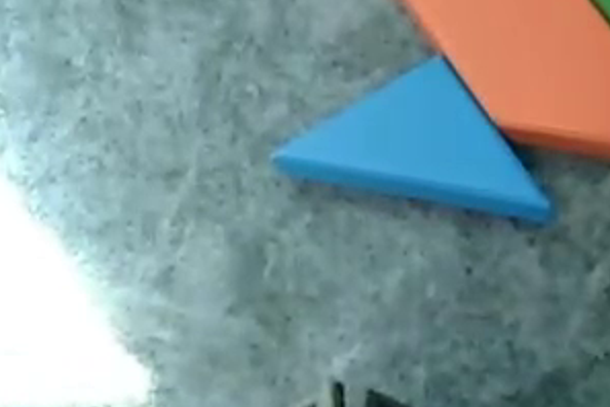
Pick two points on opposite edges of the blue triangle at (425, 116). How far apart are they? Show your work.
Actual span ≈ 2.2 cm
Endpoints: (410, 197), (436, 58)
Span in the image = √((436 − 410)² + (197 − 58)²) = 141 px
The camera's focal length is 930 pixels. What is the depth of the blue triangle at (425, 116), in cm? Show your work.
Distance from the camera = focal length × actual span / span in the image = 930 × 2.2 / 141 = 14.5 cm
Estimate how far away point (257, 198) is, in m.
0.146
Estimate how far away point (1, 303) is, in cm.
14.3
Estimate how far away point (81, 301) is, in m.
0.143
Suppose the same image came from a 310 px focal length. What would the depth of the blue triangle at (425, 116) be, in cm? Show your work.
Distance from the camera = focal length × actual span / span in the image = 310 × 2.2 / 141 = 4.8 cm
